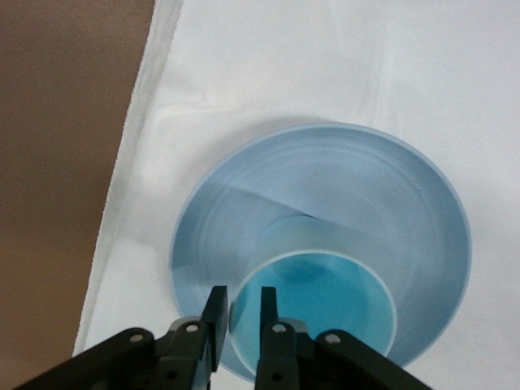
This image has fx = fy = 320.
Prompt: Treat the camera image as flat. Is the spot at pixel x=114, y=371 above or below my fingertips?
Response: below

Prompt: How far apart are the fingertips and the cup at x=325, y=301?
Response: 6.5 cm

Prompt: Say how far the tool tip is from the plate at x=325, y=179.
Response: 10.1 cm

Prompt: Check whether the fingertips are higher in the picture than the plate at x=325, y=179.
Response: no

